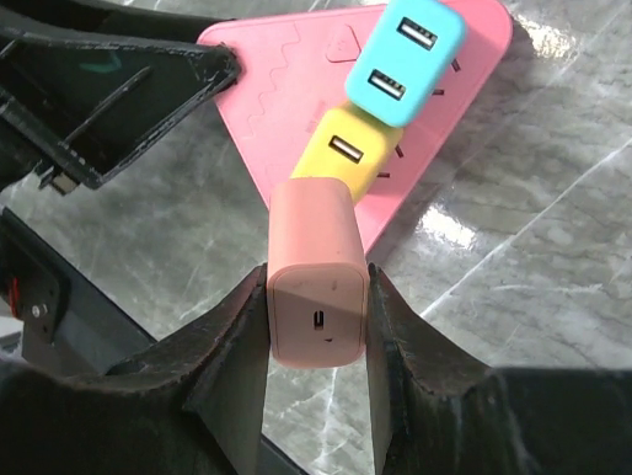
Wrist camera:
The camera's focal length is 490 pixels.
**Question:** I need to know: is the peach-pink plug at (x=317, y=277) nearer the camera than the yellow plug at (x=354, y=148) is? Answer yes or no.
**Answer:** yes

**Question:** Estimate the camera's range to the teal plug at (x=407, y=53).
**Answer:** 14.7 centimeters

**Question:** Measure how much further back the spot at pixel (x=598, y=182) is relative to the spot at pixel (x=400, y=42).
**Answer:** 4.7 centimeters

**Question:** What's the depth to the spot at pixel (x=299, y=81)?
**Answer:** 20.7 centimeters

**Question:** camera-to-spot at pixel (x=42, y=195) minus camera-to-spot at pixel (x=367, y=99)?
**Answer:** 27.3 centimeters

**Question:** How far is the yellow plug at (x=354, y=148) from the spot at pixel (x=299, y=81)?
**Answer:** 5.8 centimeters

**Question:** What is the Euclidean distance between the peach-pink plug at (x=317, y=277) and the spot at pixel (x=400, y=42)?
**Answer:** 7.9 centimeters

